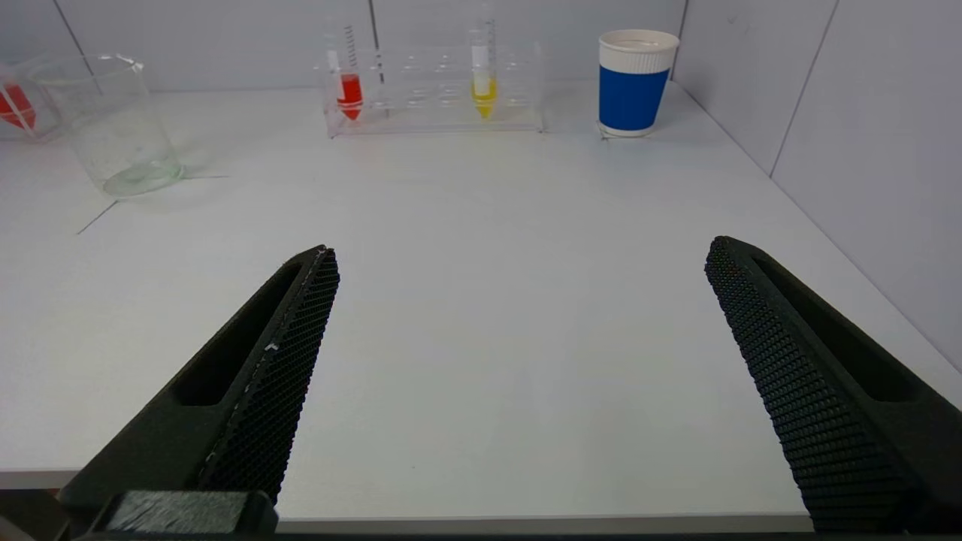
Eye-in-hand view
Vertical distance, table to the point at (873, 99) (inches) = 4
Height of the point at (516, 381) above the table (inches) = 0
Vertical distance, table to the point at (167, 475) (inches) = 6
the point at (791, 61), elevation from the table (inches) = 4
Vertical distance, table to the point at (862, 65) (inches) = 4
